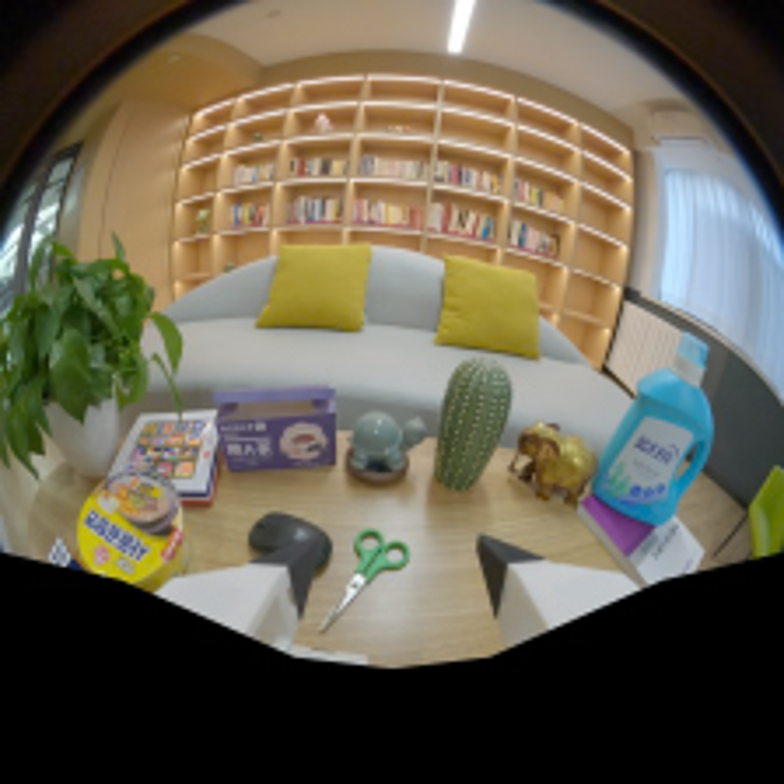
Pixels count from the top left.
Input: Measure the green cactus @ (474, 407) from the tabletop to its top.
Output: 17.4 cm
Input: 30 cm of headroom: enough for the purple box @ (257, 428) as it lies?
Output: yes
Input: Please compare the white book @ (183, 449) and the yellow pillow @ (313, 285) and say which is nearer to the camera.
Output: the white book
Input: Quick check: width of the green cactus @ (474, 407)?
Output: 7.0 cm
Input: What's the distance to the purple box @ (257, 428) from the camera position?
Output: 36.4 cm
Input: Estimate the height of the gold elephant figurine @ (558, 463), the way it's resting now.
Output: 9.6 cm
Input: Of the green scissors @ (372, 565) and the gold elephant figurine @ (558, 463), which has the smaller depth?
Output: the green scissors
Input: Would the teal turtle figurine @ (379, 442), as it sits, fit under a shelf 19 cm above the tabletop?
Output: yes
